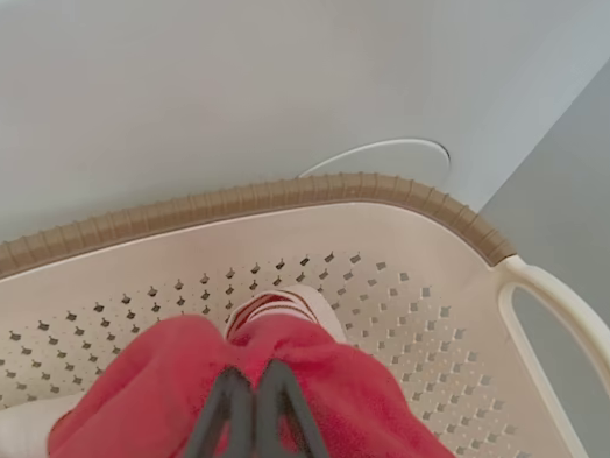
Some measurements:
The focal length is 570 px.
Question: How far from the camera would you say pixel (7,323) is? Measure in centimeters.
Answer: 21.1 centimeters

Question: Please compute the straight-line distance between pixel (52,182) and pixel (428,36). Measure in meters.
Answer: 0.139 meters

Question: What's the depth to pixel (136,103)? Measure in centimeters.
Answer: 17.9 centimeters

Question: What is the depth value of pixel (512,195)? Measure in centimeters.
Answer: 41.7 centimeters

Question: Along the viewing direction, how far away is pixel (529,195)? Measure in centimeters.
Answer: 42.0 centimeters

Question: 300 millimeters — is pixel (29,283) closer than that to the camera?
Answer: yes

